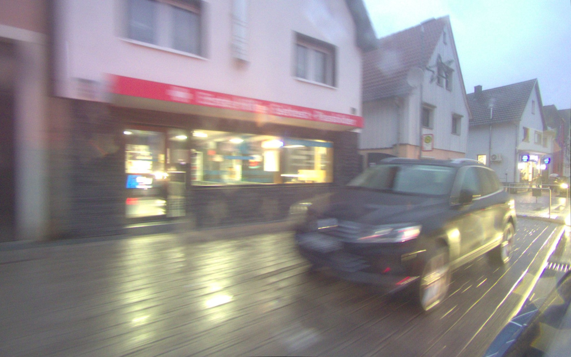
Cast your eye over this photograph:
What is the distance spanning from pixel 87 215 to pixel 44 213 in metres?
0.65

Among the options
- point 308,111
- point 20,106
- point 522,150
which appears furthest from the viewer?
point 522,150

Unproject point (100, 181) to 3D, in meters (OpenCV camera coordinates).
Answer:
(-3.60, 0.13, 5.88)

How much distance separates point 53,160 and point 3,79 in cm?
156

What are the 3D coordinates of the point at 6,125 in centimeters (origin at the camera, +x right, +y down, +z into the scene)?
(-490, -86, 526)

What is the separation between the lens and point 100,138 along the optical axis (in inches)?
231

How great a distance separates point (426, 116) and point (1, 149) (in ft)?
56.2

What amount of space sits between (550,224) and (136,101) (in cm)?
1215

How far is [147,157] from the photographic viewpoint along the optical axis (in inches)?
267

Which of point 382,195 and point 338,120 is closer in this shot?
point 382,195

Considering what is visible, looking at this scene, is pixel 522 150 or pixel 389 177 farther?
pixel 522 150

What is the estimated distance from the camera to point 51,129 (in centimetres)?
545

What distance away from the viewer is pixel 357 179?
4.97 meters

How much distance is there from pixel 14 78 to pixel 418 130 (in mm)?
14851

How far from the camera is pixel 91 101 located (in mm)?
5770

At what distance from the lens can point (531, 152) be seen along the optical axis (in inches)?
1105

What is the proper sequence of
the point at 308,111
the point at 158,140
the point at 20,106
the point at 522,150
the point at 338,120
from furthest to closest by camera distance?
1. the point at 522,150
2. the point at 338,120
3. the point at 308,111
4. the point at 158,140
5. the point at 20,106

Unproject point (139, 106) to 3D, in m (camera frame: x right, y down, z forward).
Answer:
(-2.99, -1.38, 6.20)

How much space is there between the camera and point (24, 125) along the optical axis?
534cm

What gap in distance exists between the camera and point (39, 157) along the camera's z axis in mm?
5348

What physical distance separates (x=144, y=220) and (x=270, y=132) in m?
3.79

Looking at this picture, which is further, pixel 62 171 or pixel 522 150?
pixel 522 150

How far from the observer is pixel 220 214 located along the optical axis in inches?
284
